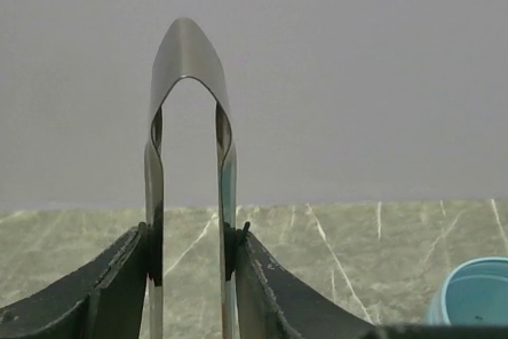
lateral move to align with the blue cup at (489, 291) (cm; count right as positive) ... 20.7
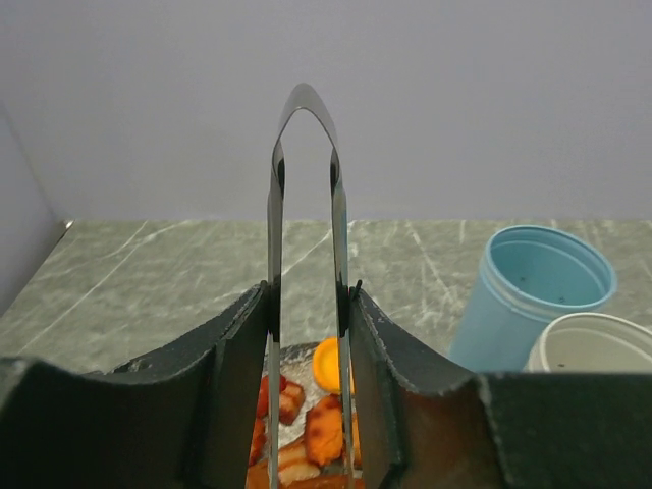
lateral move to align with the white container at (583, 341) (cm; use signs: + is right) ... 21.2
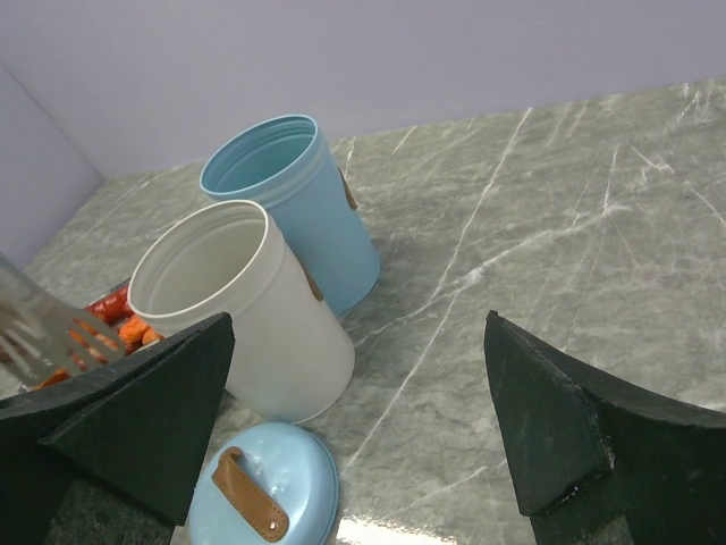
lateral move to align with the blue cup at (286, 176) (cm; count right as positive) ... -5.9
